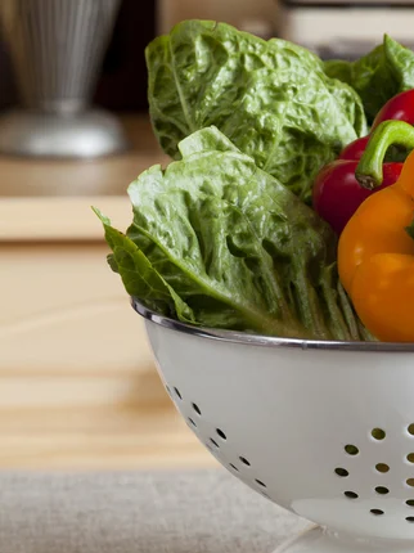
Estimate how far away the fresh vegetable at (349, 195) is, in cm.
99.1
